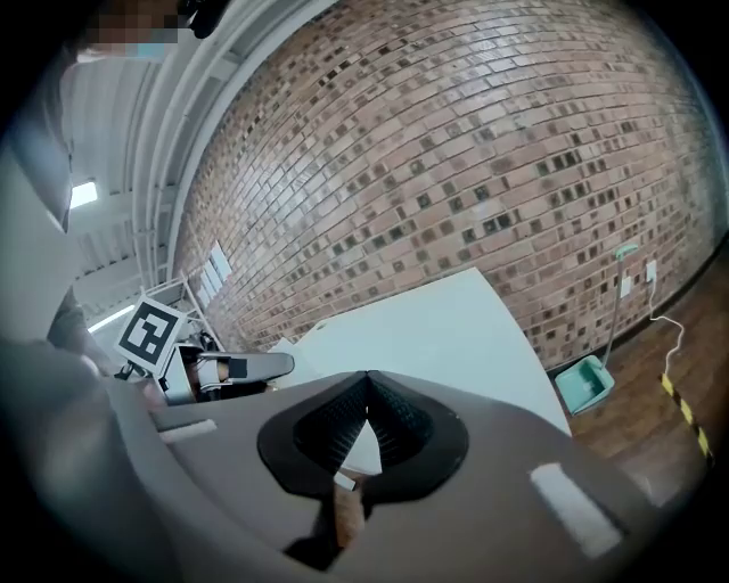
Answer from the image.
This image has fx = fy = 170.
Operator: Estimate how far the table at (433, 331) lies from the spot at (277, 369) in the physical scene.
a: 0.319 meters b: 1.650 meters c: 0.954 meters d: 0.551 meters
Robot: a
Operator: Hey, which is nearer the camera, the spot at (251, 144) or the spot at (373, 134)?
a: the spot at (251, 144) b: the spot at (373, 134)
Robot: b
Operator: Distance of the spot at (459, 304) from the lens?
a: 0.201 meters b: 0.809 meters c: 0.100 meters d: 0.403 meters
Robot: d
Operator: Give me the depth of the table at (433, 331).
a: 0.367 meters b: 0.255 meters c: 0.122 meters d: 0.177 meters
Robot: a
